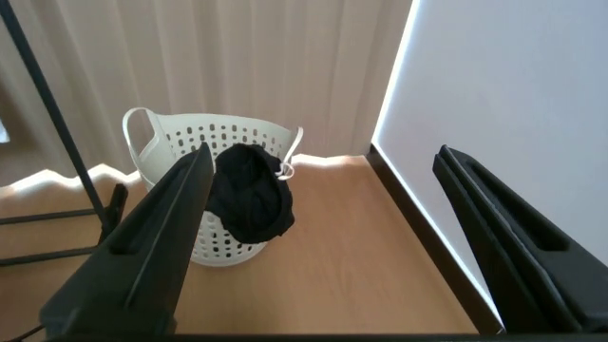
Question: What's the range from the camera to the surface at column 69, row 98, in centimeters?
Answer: About 97.1 centimeters from the camera.

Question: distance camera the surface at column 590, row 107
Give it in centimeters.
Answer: The surface at column 590, row 107 sits about 57.0 centimeters away.

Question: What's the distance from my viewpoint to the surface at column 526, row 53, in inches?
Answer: It's roughly 26.8 inches from the lens.

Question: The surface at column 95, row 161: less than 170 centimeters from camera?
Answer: Yes.

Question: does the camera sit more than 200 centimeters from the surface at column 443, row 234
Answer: No.

